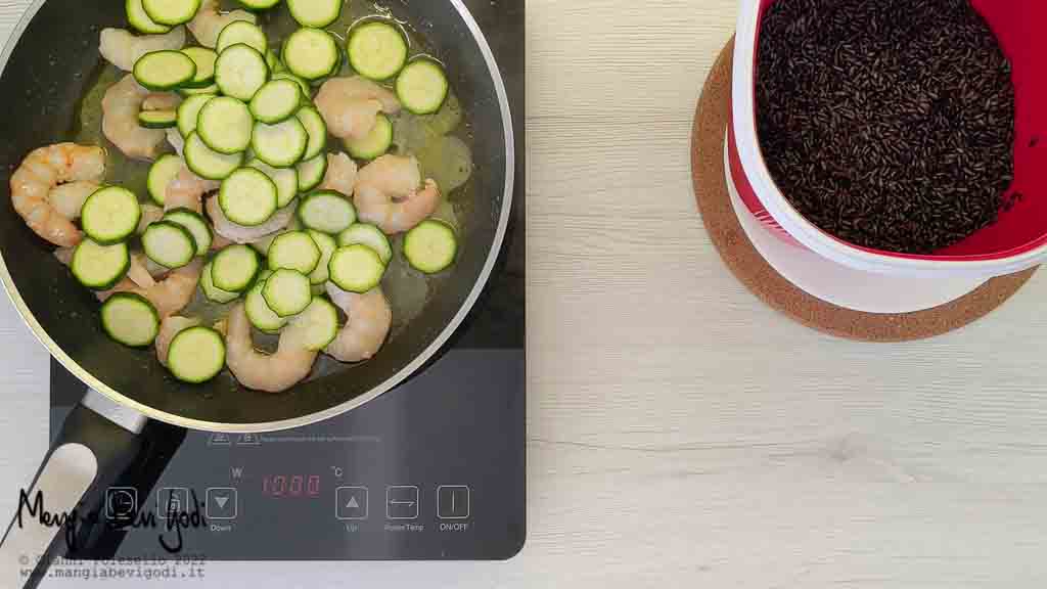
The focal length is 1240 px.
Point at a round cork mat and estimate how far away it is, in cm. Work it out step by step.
Location: (782, 286)
Opposite edges: (691, 157), (929, 336)
Size in pixels = sqrt((929 - 691)**2 + (336 - 157)**2) = 298 px
Physical size ~ 16.9 cm
Depth = focal length * physical size / size in pixels = 1240 * 16.9 / 298 = 70.3 cm
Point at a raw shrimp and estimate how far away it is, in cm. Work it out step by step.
Location: (46, 180)
Opposite edges: (33, 229), (75, 143)
Size in pixels = sqrt((75 - 33)**2 + (229 - 143)**2) = 96 px
Physical size ~ 5.2 cm
Depth = focal length * physical size / size in pixels = 1240 * 5.2 / 96 = 67.2 cm
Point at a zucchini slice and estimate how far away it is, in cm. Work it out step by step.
Location: (165, 71)
Opposite edges: (134, 72), (194, 69)
Size in pixels = sqrt((194 - 134)**2 + (72 - 69)**2) = 60 px
Physical size ~ 3.4 cm
Depth = focal length * physical size / size in pixels = 1240 * 3.4 / 60 = 70.3 cm
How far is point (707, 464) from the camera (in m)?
0.708
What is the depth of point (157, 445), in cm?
68.7
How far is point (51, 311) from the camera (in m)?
0.665
